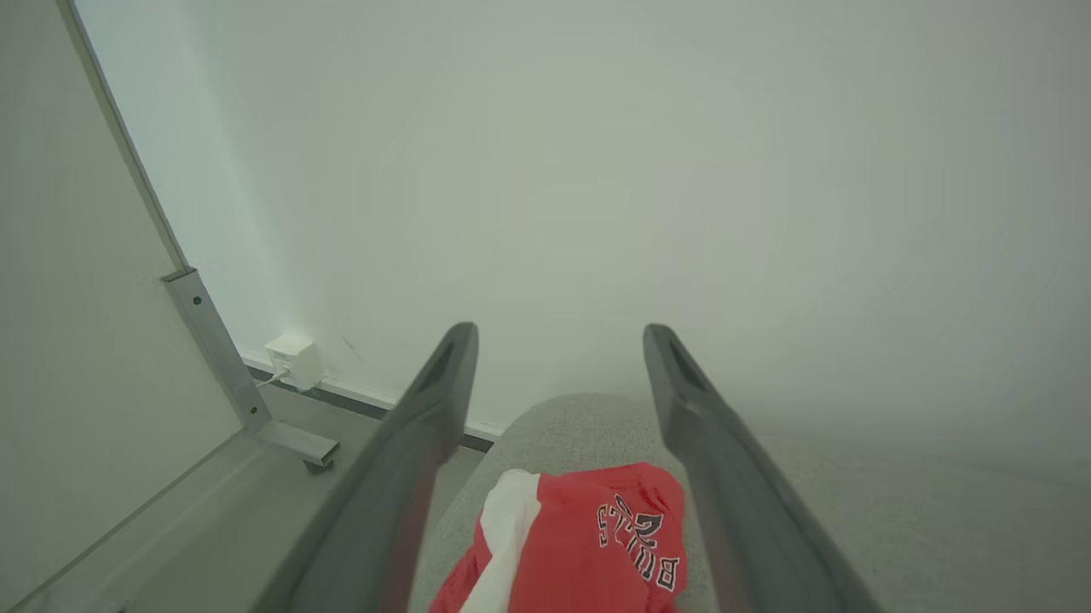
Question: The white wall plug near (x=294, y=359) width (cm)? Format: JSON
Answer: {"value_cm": 8.9}

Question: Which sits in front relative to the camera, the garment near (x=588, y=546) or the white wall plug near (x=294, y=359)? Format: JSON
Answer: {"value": "garment"}

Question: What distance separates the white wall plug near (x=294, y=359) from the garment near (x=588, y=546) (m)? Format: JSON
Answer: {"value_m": 0.743}

